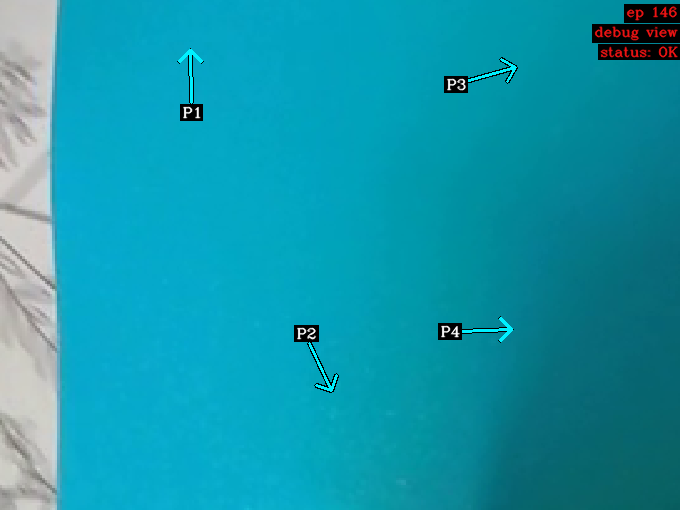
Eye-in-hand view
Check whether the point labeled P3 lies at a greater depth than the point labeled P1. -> No
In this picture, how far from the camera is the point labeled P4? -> 88 mm
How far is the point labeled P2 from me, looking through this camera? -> 105 mm
